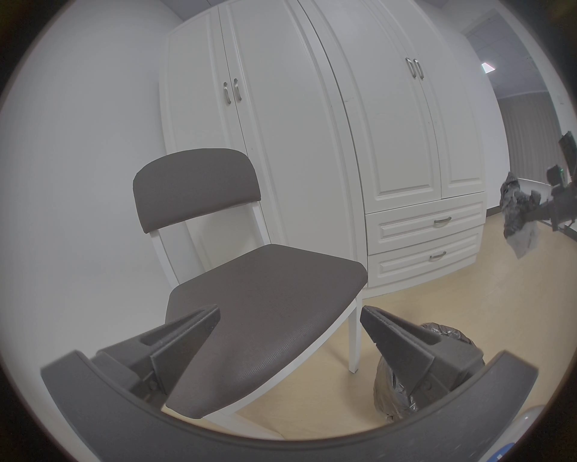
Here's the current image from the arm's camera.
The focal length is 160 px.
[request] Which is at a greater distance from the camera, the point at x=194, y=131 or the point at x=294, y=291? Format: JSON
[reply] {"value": "point at x=194, y=131"}
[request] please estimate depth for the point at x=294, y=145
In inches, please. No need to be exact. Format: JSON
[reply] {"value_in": 21}
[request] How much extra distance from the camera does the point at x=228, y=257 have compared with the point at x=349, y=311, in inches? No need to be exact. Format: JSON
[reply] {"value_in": 17}
